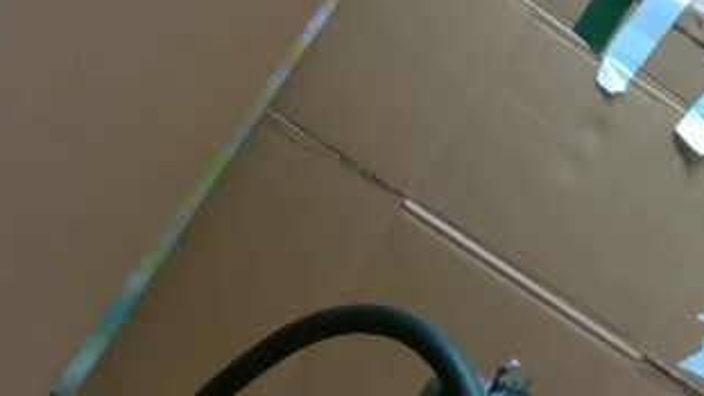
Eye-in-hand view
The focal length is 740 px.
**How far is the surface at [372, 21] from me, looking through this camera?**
Approximately 94.2 cm.

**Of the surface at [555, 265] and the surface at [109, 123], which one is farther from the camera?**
The surface at [555, 265].

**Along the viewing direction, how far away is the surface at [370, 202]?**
Approximately 96.5 cm.

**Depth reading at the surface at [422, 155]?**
Approximately 95.0 cm.

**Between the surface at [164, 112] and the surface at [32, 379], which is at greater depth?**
The surface at [32, 379].

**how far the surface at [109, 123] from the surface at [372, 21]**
Approximately 43.8 cm.

